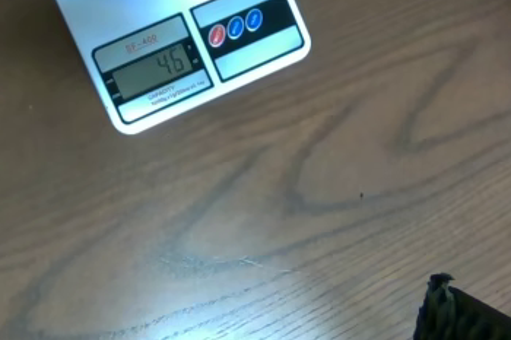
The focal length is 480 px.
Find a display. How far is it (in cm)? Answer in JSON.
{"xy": [165, 64], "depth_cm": 32.3}
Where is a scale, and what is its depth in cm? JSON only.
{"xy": [184, 21], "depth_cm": 32.4}
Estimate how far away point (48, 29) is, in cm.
33.5
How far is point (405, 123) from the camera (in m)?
0.355
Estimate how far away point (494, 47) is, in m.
0.370
